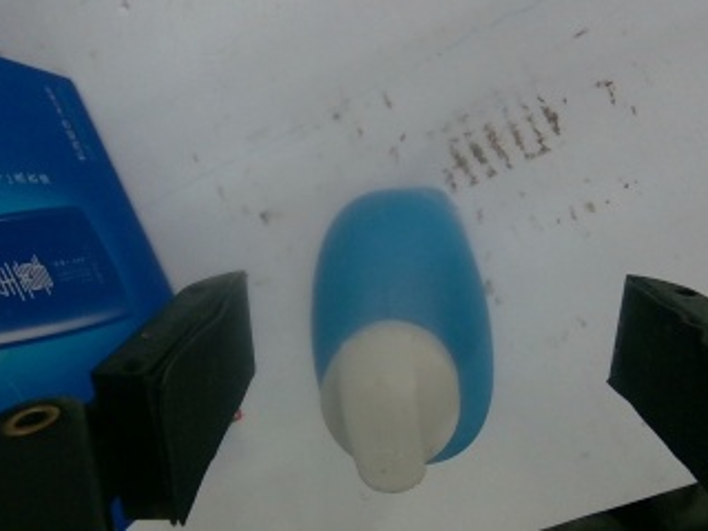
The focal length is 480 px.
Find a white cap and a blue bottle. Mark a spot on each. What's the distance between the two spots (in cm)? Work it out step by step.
White cap: at (390, 397), depth ≈ 10.5 cm
Blue bottle: at (401, 321), depth ≈ 12.2 cm
Difference across the image ≈ 1.5 cm
Depth difference = 12.2 − 10.5 = 1.7 cm
Straight-line distance = √(difference across the image² + depth difference²) = √(1.5² + 1.7²) = 2.3 cm
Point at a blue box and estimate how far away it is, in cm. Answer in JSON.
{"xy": [38, 277], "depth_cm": 22.4}
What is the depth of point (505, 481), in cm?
31.1
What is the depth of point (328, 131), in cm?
29.0
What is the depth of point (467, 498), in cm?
31.6
